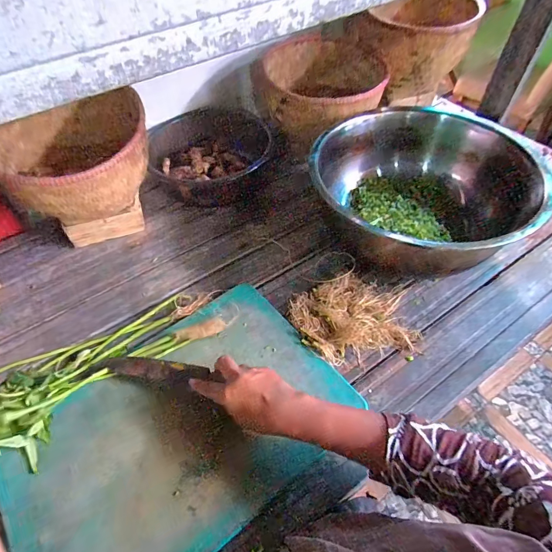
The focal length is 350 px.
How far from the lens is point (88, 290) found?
0.615 meters

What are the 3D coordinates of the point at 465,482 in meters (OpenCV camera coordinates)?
(0.177, 0.194, 0.313)

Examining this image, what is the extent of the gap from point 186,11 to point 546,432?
5.976 feet

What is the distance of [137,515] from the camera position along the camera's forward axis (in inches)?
15.40

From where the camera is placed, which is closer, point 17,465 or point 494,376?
point 17,465

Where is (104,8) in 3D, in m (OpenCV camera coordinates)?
(-0.094, -0.144, 0.198)

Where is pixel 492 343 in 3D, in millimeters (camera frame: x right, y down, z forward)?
(336, 108, 538)

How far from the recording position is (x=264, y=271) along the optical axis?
0.641 m

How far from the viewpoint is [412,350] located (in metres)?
0.537

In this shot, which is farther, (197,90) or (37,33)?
(197,90)

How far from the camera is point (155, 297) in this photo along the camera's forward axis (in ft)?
2.000

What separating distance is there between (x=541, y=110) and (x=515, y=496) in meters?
2.489

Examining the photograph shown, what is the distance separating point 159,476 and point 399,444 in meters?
0.294

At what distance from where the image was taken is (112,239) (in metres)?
0.702

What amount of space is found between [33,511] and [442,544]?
44.9 centimetres

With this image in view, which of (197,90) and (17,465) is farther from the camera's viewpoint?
(197,90)

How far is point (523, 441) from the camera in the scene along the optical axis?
53.01 inches

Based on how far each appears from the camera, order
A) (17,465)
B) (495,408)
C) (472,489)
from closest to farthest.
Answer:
(472,489), (17,465), (495,408)

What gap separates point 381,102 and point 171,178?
0.504 metres

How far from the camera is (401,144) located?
2.244 ft

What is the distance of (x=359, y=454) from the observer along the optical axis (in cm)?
35.5

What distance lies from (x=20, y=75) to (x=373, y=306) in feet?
1.697

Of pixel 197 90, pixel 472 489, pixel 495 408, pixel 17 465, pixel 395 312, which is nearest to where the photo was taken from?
pixel 472 489
